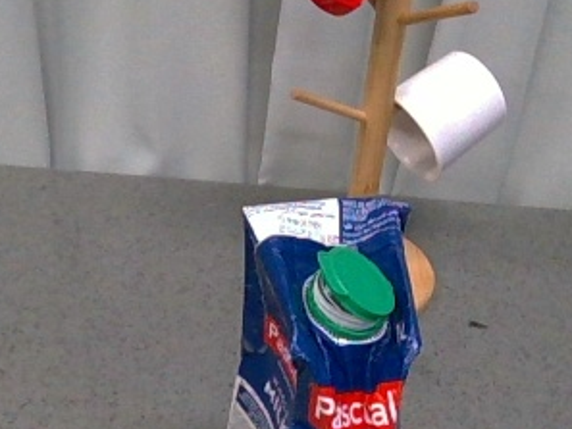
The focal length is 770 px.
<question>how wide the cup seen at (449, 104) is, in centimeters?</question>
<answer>8.7 cm</answer>
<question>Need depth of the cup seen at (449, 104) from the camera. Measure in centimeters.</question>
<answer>51.8 cm</answer>
